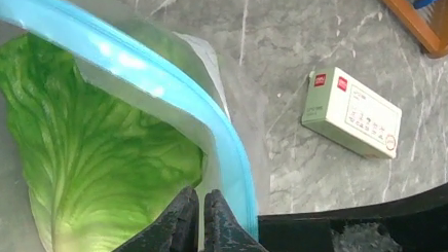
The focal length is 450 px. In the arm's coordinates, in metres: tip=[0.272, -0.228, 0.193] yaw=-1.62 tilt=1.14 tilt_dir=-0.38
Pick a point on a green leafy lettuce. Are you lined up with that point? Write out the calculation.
Green leafy lettuce: at (112, 162)
Spot straight below the gripper: (99, 199)
Offset right in the image ≈ 0.005 m
Offset up in the image ≈ 0.019 m
Image right, in the arm's axes = (cos(yaw), sin(yaw)) = (cos(-1.62), sin(-1.62)) = (-0.049, -0.999)
Image up, in the arm's axes = (-sin(yaw), cos(yaw)) = (0.999, -0.049)
Move = offset right · image right + offset up · image up = 0.005 · (-0.049, -0.999) + 0.019 · (0.999, -0.049) = (0.019, -0.006) m
Target = tip + move = (0.272, -0.228) + (0.019, -0.006) = (0.291, -0.234) m
Length of the move = √(0.019² + (-0.006)²) = 0.01992 m
Lined up (within 0.02 m)? 0.01992 < 0.02, so yes
